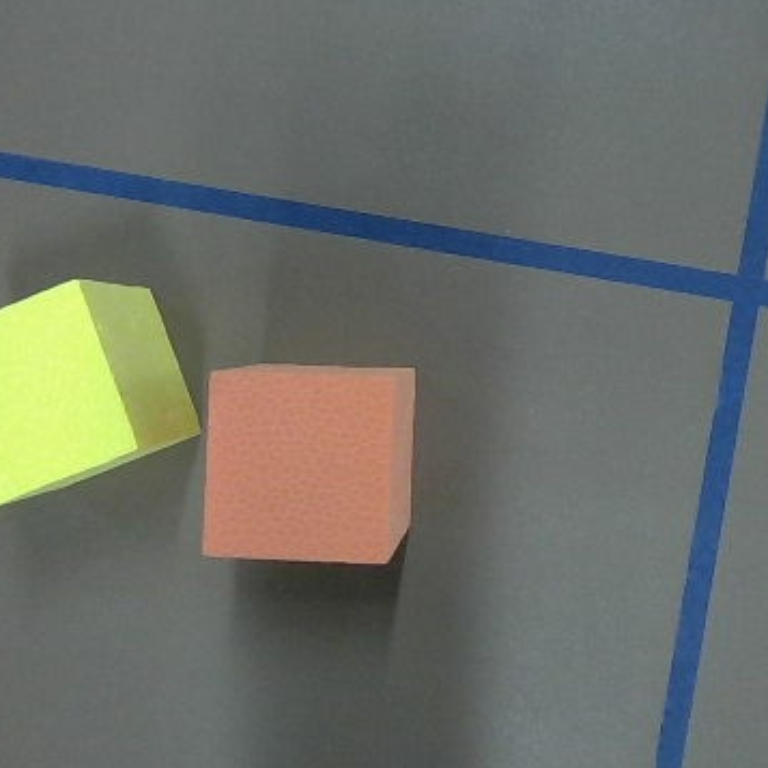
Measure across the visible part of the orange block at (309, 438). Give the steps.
Actual span ≈ 6.2 cm
Endpoints: (305, 561), (312, 367)
Span in the image = sqrt((312 - 305)^2 + (561 - 367)^2) = 194 px
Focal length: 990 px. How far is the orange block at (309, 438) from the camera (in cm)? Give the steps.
Depth = focal length * actual span / span in the image = 990 * 6.2 / 194 = 31.6 cm
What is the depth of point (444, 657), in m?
0.379
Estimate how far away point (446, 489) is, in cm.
38.1
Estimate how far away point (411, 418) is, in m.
0.378
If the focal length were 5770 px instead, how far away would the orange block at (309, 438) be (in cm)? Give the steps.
Depth = focal length * actual span / span in the image = 5770 * 6.2 / 194 = 184.4 cm
